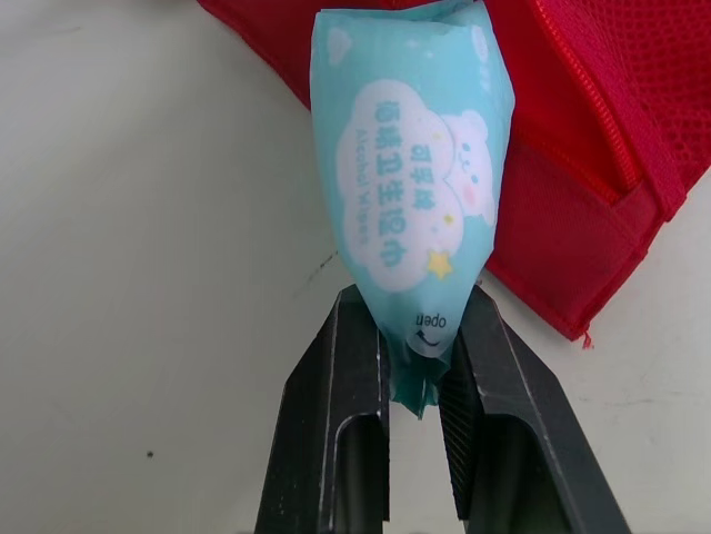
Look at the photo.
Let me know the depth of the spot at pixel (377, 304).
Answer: Roughly 6.8 cm
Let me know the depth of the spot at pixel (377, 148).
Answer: Roughly 6.9 cm
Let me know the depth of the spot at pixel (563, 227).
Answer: Roughly 10.5 cm
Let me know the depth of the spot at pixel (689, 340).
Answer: Roughly 11.2 cm
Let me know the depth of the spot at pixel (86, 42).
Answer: Roughly 12.0 cm
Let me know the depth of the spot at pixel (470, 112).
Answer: Roughly 7.2 cm
